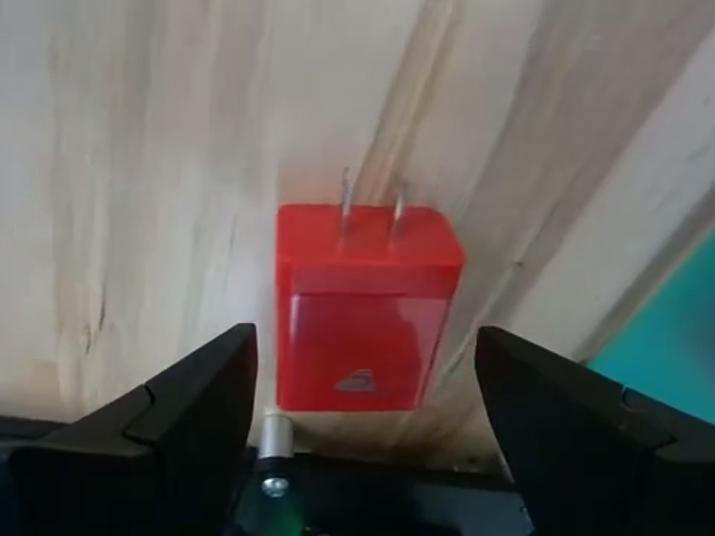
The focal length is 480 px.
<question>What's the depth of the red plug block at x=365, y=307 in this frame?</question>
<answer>0.125 m</answer>
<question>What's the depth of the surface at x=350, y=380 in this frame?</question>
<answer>0.138 m</answer>
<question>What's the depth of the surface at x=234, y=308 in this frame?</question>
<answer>0.156 m</answer>
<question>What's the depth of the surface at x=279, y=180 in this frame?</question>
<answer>0.133 m</answer>
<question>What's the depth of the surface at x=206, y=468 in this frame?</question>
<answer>0.073 m</answer>
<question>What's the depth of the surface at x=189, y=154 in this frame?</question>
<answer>0.126 m</answer>
